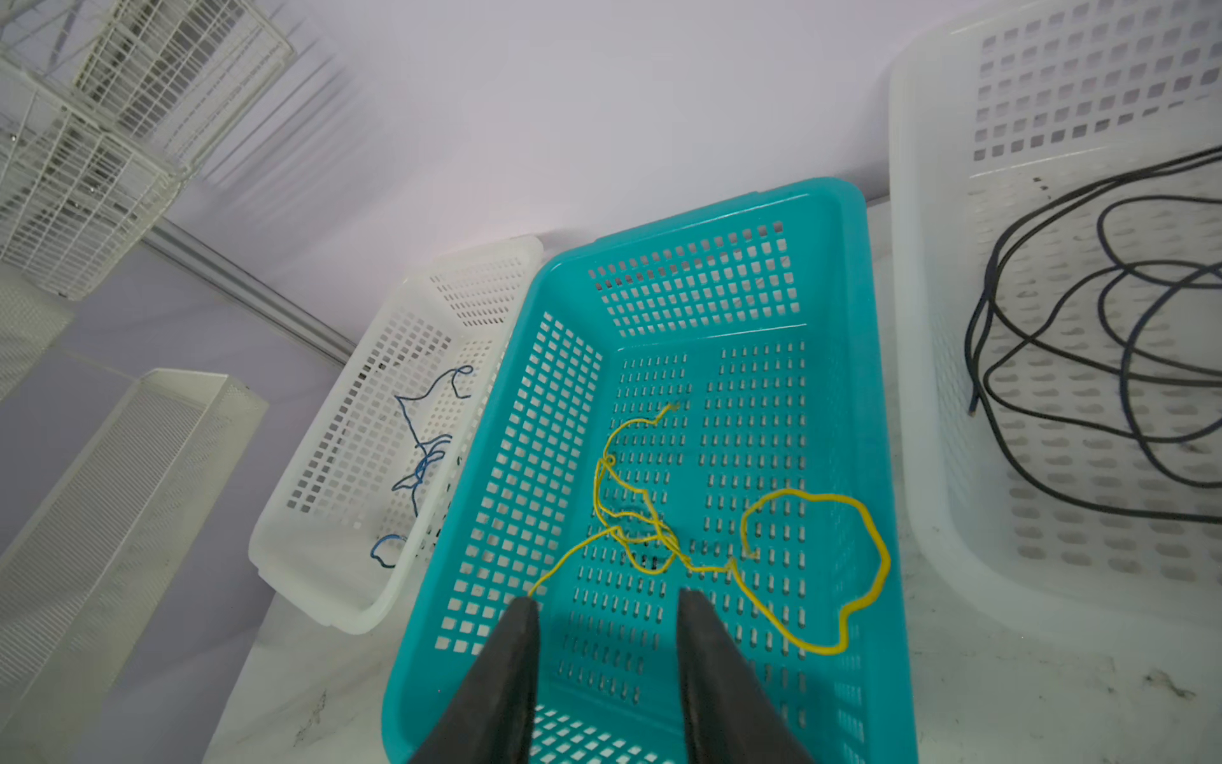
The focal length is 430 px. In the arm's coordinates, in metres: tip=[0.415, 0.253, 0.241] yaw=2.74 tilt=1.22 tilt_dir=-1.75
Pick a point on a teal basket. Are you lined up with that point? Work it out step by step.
Teal basket: pixel (710, 311)
Where the gripper would land, going straight down: (802, 689)
Error right in the image ≈ 0.004 m
Error up in the image ≈ 0.248 m
Image right, in the arm's axes = (cos(yaw), sin(yaw)) = (cos(2.74), sin(2.74)) = (-0.920, 0.391)
Image up, in the arm's axes = (-sin(yaw), cos(yaw)) = (-0.391, -0.920)
Move = error right × image right + error up × image up = 0.004 × (-0.920, 0.391) + 0.248 × (-0.391, -0.920) = (-0.101, -0.227) m
New position = tip + move = (0.415, 0.253) + (-0.101, -0.227) = (0.314, 0.026) m
Length of the move = √((-0.101)² + (-0.227)²) = 0.248 m
Lined up (within 0.02 m)? 0.248 ≥ 0.02, so no
